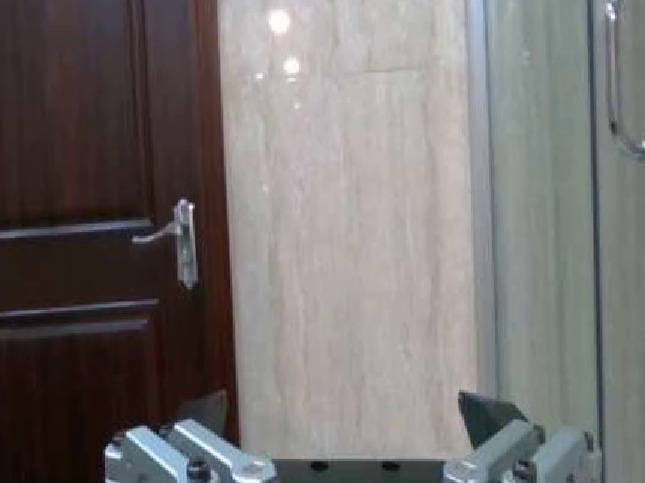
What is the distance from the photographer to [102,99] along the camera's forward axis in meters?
1.085

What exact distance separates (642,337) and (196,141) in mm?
800

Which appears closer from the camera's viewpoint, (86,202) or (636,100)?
(636,100)

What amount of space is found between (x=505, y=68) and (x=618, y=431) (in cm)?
54.2

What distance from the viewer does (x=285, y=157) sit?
1.003 meters

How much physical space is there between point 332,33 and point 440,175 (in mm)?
316

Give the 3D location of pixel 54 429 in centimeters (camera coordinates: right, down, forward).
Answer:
(-61.8, 32.6, 109.9)

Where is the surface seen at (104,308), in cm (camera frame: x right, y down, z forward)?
(-49.9, 11.5, 109.5)

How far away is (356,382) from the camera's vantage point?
101.8 cm

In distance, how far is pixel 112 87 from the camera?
42.72 inches

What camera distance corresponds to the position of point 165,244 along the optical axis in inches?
43.05

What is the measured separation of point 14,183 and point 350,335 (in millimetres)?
803

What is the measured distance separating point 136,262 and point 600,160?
921 millimetres

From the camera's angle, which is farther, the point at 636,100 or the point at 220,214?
the point at 220,214

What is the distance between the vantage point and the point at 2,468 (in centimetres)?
109.6

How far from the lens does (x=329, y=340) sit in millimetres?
1014

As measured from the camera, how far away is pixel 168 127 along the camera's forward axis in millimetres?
1088

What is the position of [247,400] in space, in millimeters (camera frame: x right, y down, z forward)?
(-157, 250, 1010)

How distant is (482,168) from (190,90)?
610 millimetres

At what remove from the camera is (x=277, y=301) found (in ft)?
3.308
